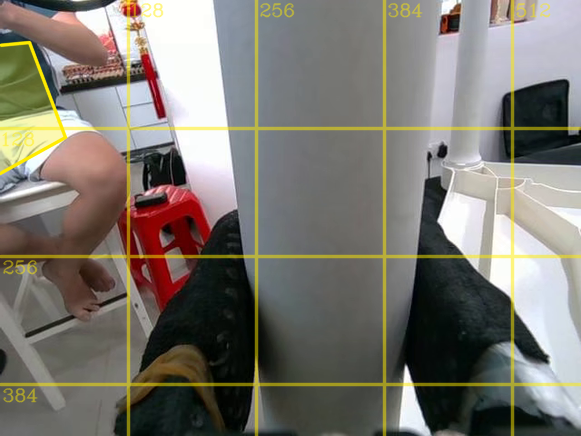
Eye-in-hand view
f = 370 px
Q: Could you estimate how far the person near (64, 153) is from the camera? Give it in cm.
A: 92.1 centimeters
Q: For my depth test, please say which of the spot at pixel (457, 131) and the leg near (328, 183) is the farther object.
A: The spot at pixel (457, 131)
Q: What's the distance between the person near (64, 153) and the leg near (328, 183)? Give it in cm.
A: 105.4 centimeters
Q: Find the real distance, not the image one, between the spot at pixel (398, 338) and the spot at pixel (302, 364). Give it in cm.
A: 1.9 centimeters
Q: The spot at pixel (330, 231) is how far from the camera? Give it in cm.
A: 5.5 centimeters
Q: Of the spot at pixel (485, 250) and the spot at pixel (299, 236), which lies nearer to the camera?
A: The spot at pixel (299, 236)
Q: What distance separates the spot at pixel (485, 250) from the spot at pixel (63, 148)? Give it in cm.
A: 97.8 centimeters
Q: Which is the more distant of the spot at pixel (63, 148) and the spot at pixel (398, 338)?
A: The spot at pixel (63, 148)
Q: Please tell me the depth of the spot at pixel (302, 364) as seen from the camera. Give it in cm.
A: 6.7 centimeters
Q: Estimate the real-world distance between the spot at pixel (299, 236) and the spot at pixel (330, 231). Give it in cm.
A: 0.5 centimeters
